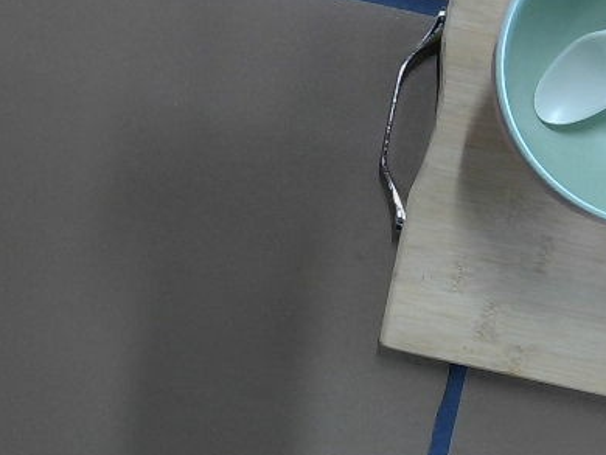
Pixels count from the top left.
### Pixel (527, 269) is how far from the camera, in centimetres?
35.4 cm

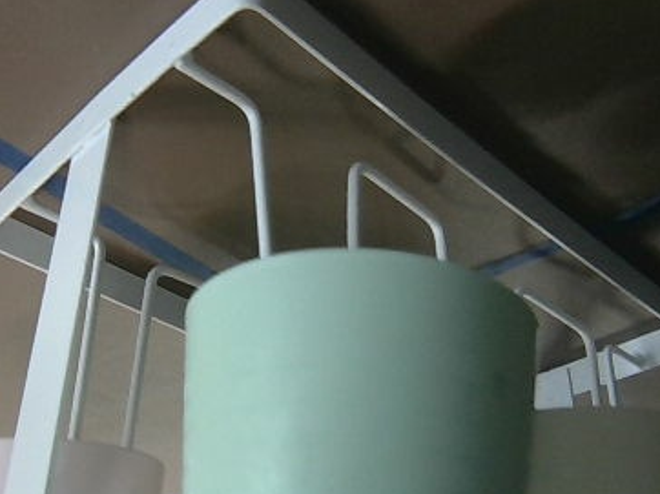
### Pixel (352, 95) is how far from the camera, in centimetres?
23.5 cm

